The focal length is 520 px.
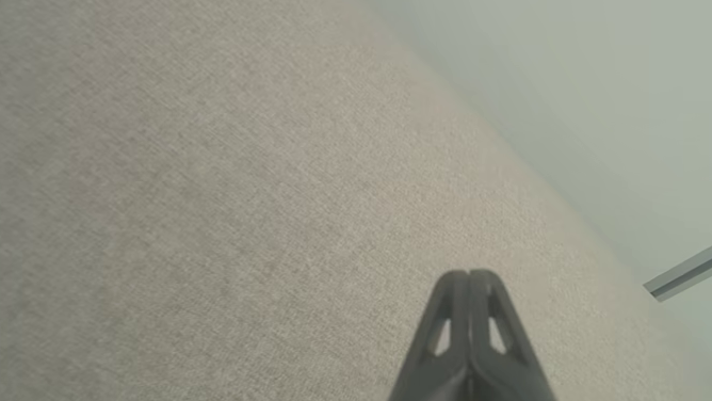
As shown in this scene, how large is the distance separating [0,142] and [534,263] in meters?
0.296

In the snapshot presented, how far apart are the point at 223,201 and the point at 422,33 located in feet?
2.040

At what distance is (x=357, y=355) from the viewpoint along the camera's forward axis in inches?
8.63

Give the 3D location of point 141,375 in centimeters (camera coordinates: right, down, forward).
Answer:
(-6.4, 5.4, 17.3)

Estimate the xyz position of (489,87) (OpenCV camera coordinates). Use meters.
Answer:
(0.202, -0.171, 0.788)

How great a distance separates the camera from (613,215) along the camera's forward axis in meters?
0.834

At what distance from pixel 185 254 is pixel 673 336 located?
48.4cm

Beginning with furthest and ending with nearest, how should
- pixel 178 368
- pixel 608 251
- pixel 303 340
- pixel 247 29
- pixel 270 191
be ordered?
pixel 608 251 > pixel 247 29 > pixel 270 191 > pixel 303 340 > pixel 178 368

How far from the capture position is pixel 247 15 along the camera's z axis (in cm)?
31.8

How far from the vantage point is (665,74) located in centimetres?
69.8

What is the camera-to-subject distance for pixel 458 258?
0.983 feet

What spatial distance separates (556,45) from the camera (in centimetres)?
72.7

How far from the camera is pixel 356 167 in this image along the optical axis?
29.2cm

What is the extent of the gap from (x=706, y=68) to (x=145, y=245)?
30.34 inches

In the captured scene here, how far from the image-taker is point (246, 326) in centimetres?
20.0

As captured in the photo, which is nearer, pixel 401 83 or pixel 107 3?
pixel 107 3

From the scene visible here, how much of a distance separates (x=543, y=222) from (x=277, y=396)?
0.972ft

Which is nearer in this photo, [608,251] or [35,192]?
[35,192]

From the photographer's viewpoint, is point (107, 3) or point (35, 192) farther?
point (107, 3)

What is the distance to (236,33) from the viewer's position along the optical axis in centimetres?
30.0

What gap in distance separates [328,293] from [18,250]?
0.104 m

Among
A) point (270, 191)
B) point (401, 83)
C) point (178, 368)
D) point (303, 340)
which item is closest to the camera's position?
point (178, 368)

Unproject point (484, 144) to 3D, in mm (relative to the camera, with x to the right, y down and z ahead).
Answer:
(109, -48, 443)
